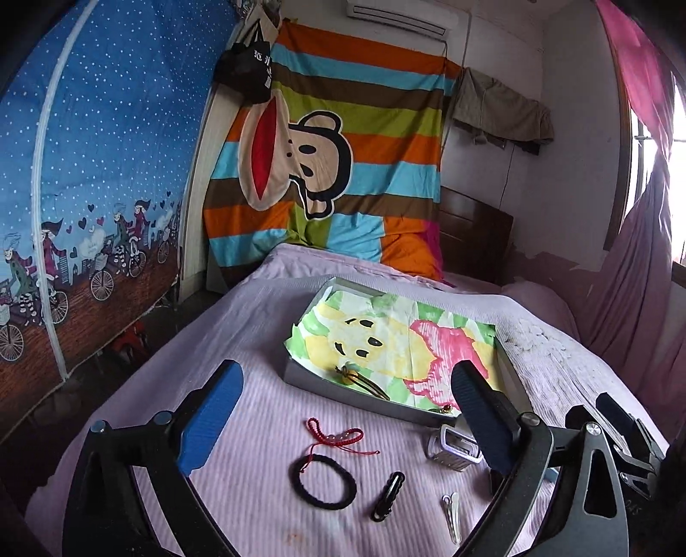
- I want the one farther from the camera, the spot at 447,147 or the spot at 215,334.
a: the spot at 215,334
b: the spot at 447,147
- b
- I want the one farther from the camera, the spot at 274,213 or the spot at 498,202.
a: the spot at 498,202
b: the spot at 274,213
- a
- I want the one farther from the camera, the spot at 381,117 or the spot at 461,245.
a: the spot at 461,245
b: the spot at 381,117
- a
- How far away from the viewer does the spot at 257,319 sit?
a: 1.12 m
b: 0.38 m
c: 1.94 m
d: 0.65 m
- b
- how far away is the spot at 215,334 from the spot at 257,319
a: 0.07 m
b: 0.31 m
c: 0.15 m
- a
